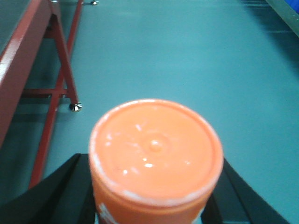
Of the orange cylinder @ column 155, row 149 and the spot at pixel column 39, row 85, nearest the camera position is the orange cylinder @ column 155, row 149.
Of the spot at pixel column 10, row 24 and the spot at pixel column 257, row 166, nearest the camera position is the spot at pixel column 10, row 24.
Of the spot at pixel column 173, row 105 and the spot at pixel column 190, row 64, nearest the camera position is the spot at pixel column 173, row 105.
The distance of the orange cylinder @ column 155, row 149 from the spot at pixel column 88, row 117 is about one hundred thirty-four centimetres.
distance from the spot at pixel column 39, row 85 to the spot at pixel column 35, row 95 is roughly twenty-five centimetres
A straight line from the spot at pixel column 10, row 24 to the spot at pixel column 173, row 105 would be seventy-three centimetres long.
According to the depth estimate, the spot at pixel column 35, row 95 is one hundred thirty centimetres from the camera.
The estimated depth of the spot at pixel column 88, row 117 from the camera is one hundred thirty-nine centimetres.
